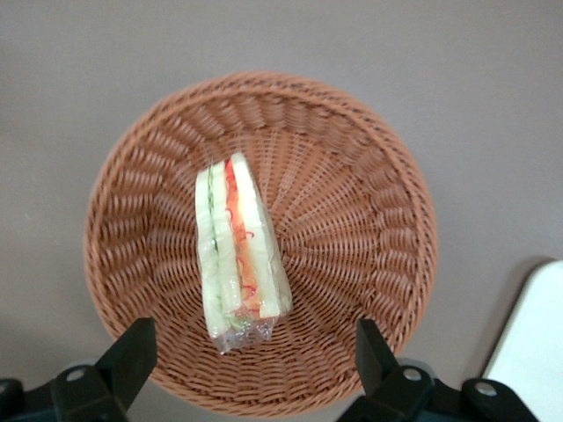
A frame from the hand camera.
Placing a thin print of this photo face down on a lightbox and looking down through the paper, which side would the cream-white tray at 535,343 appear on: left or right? left
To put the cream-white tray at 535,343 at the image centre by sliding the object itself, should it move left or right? left
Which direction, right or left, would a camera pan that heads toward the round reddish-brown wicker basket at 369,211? right
